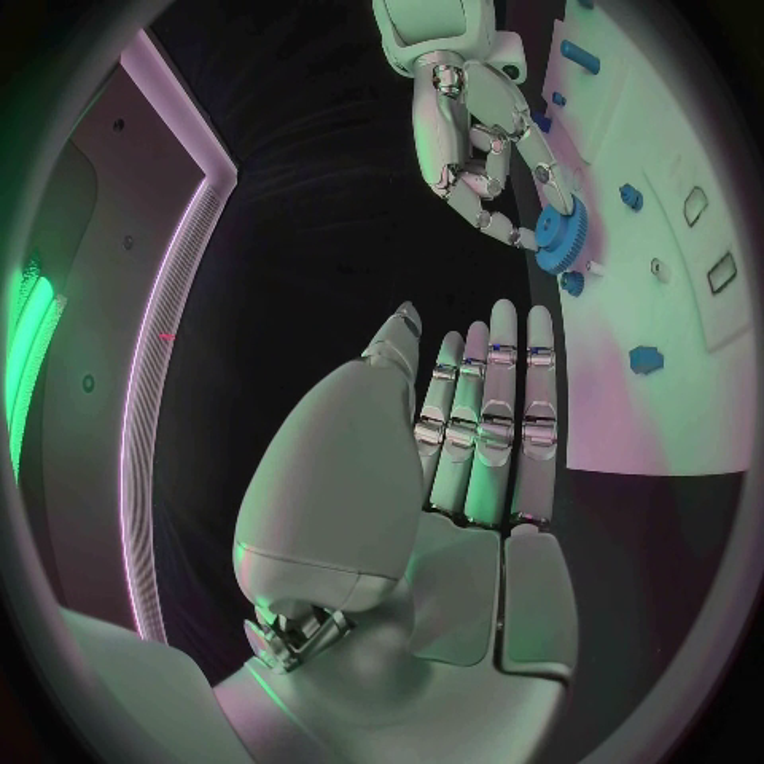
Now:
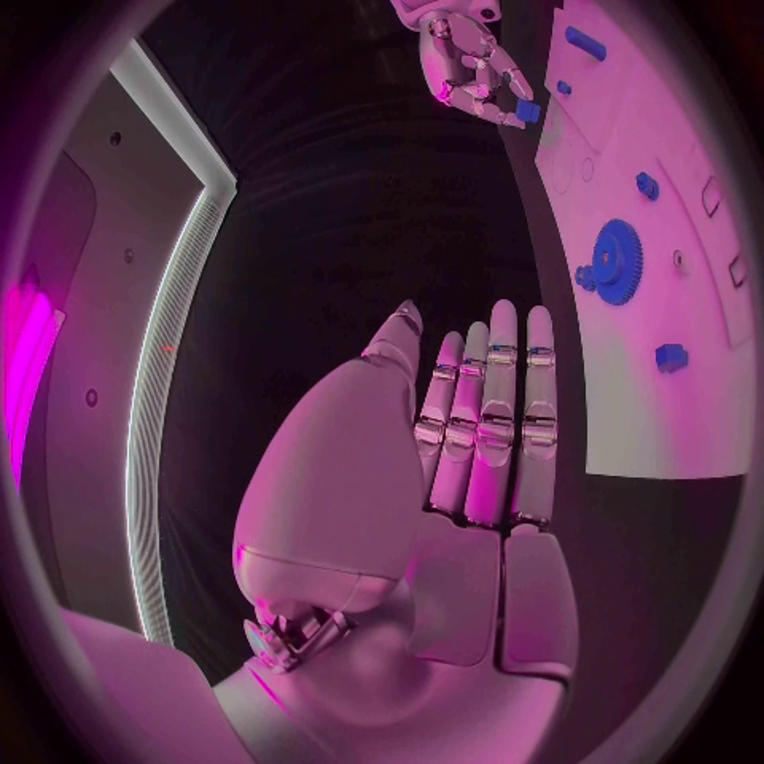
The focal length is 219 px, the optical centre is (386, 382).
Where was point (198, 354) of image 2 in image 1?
[196, 342]
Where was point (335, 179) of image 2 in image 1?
[336, 174]
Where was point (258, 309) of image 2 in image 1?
[258, 300]
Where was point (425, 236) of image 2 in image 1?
[424, 235]
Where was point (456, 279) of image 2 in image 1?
[452, 278]
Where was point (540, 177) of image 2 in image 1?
[535, 186]
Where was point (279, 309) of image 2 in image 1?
[278, 300]
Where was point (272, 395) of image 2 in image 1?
[271, 385]
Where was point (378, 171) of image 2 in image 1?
[379, 168]
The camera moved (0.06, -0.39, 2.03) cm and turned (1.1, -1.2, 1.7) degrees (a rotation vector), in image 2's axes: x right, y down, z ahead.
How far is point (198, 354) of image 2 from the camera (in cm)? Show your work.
In image 1: (196, 342)
Lens distortion: too large to triangulate
Estimated depth: about 85.9 cm
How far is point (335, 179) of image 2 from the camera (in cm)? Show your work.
In image 1: (336, 174)
Lens distortion: too large to triangulate
Estimated depth: about 81.0 cm
